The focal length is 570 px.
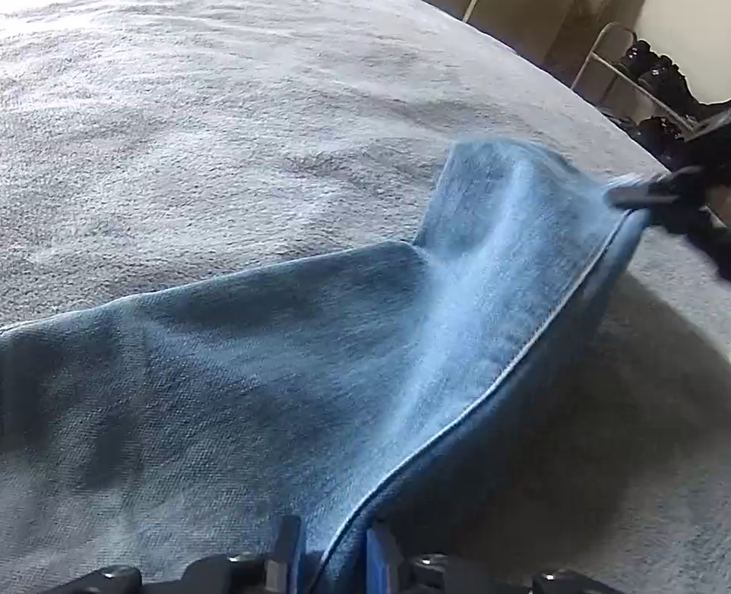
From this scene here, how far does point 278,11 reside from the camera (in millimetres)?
599

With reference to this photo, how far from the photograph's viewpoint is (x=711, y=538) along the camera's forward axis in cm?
22.9

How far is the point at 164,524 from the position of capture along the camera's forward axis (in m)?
0.152

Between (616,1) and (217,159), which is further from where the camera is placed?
(616,1)

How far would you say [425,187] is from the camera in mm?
369

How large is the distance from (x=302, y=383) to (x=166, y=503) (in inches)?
2.56

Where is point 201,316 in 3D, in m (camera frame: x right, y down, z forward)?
(-0.060, 0.006, 0.205)

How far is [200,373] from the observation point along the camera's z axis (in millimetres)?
189

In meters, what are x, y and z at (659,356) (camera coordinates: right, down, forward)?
(0.186, 0.031, 0.326)

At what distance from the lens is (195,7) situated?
1.759ft

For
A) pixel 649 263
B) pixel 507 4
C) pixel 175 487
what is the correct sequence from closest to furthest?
pixel 175 487, pixel 649 263, pixel 507 4

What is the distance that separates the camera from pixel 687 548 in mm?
219

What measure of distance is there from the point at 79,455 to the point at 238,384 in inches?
2.35

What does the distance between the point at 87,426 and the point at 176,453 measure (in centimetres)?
3.1

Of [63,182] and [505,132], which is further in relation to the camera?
[505,132]

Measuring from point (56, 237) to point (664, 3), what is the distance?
1872 millimetres

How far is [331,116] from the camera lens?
40.6 cm
